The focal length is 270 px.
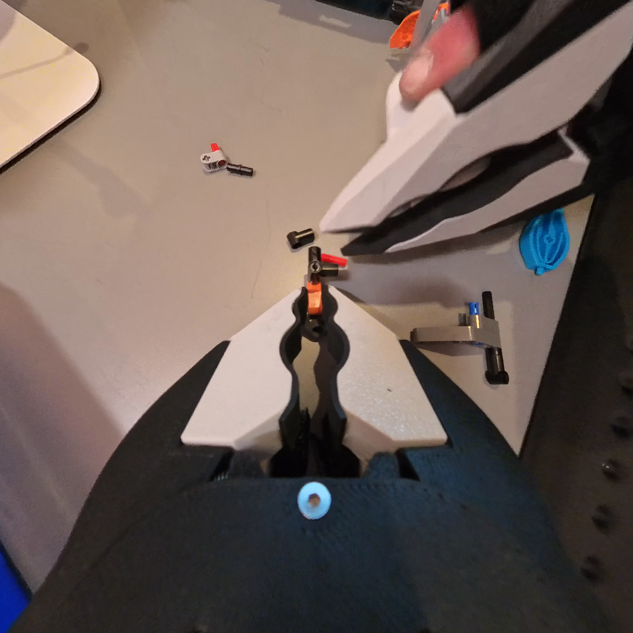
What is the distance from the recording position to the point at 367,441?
0.07 metres

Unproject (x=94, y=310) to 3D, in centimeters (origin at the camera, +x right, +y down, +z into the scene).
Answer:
(-12.3, -0.3, 14.7)

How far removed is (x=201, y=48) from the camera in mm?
199

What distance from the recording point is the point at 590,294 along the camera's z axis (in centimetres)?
15.7

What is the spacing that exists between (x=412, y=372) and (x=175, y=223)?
0.16m

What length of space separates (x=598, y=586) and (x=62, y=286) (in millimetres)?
295

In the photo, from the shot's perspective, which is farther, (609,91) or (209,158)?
(209,158)

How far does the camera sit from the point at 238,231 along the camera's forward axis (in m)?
0.17

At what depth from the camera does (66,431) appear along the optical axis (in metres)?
0.13

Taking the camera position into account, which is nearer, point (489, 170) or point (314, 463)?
point (489, 170)

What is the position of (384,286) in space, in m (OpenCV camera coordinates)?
(0.042, -0.018, 0.162)

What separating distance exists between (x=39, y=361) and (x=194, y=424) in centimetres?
13.4

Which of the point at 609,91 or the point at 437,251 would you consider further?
the point at 437,251

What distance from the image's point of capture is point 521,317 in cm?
16.3

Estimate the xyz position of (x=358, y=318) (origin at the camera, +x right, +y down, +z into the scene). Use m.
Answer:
(0.017, 0.001, 0.106)

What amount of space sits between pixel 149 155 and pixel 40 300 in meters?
0.11

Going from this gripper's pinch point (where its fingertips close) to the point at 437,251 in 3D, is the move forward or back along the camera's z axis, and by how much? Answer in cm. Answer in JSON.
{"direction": "forward", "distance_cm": 1.9}

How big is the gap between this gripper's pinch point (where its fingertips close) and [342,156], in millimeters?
103

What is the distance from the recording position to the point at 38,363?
0.14 m

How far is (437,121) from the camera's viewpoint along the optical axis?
0.08 m

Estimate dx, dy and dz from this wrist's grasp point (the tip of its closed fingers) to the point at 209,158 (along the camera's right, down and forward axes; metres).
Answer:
(-0.069, -0.086, 0.018)

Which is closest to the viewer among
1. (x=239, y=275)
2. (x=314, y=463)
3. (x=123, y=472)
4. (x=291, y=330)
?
(x=123, y=472)

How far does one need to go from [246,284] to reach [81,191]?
11.9 cm

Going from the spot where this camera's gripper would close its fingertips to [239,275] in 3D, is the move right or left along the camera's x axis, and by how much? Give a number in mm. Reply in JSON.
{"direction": "left", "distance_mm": 46}

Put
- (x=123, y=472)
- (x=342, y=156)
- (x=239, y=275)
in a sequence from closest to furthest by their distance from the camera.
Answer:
(x=123, y=472)
(x=239, y=275)
(x=342, y=156)

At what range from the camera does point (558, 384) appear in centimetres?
14.5

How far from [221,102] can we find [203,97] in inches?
0.52
